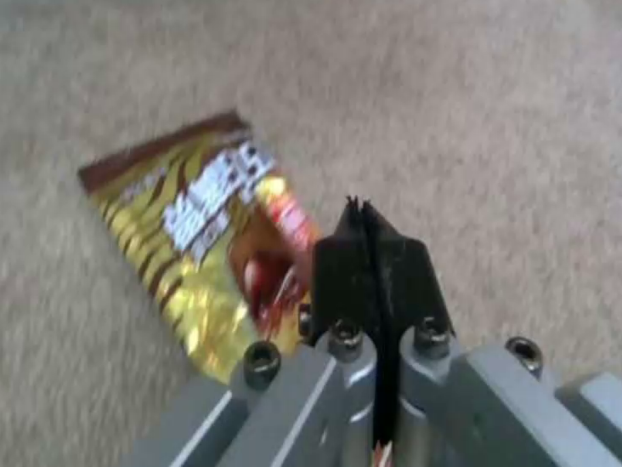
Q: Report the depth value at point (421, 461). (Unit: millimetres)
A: I'd estimate 93 mm.
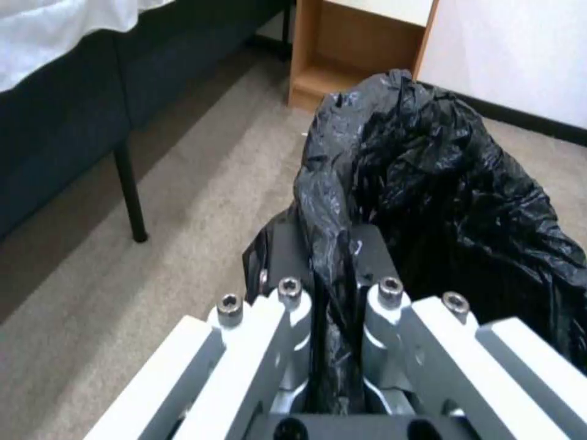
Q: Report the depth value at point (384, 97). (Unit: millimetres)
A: I'd estimate 147 mm.
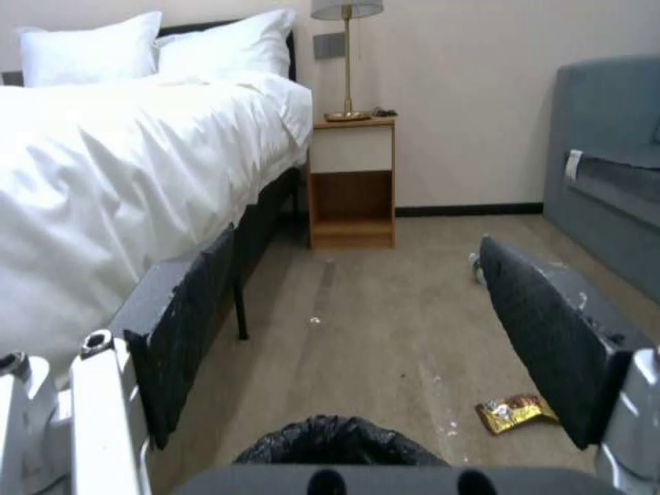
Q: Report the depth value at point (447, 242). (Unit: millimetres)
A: I'd estimate 1585 mm.
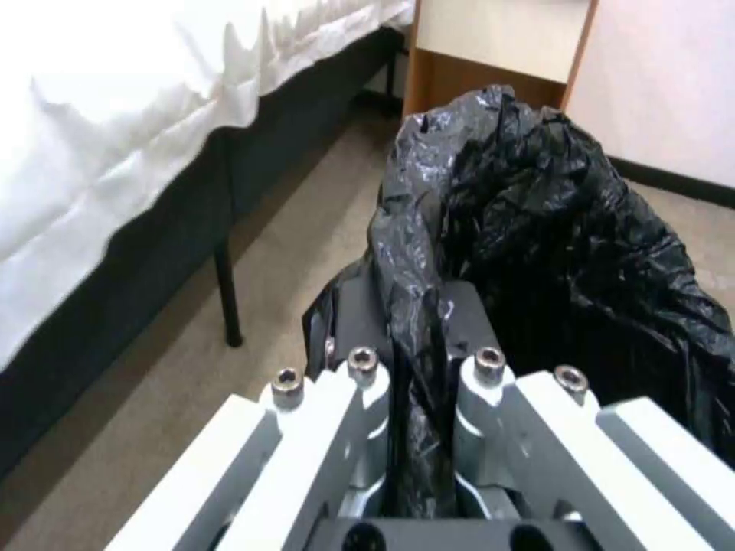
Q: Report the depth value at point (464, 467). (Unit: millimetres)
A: I'd estimate 96 mm.
